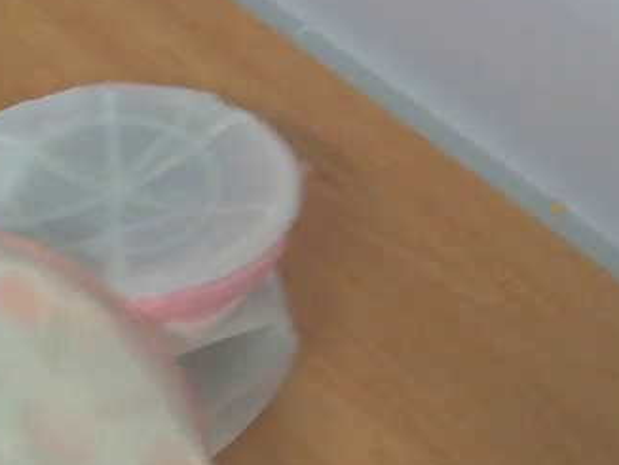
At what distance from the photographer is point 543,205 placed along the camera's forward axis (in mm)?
435

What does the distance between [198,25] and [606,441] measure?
329 millimetres

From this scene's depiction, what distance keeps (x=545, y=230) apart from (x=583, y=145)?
4.9 centimetres

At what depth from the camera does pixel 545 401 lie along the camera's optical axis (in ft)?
1.20

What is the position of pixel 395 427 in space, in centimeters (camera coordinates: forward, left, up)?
(34.5, -4.0, -9.1)

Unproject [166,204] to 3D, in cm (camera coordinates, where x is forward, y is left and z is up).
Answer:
(28.8, 5.6, 1.1)

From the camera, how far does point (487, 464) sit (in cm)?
34.3

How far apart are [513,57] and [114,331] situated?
0.893 ft

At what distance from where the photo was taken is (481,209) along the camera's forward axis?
425 millimetres

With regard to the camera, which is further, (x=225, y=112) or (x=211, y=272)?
(x=225, y=112)

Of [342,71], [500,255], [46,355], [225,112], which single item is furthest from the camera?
[342,71]

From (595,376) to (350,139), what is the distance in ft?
0.60

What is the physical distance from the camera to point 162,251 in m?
0.26

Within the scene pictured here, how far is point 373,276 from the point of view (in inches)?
15.29

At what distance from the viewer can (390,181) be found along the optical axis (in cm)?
42.6

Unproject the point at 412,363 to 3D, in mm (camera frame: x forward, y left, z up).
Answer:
(365, -50, -64)

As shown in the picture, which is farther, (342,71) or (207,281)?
(342,71)

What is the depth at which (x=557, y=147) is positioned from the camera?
431 millimetres

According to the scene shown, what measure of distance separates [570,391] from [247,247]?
189 millimetres

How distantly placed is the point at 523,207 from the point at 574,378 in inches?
4.04

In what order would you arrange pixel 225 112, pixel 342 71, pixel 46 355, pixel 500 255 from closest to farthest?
pixel 46 355, pixel 225 112, pixel 500 255, pixel 342 71

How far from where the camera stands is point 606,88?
393 mm

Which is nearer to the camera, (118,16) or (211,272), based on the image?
(211,272)
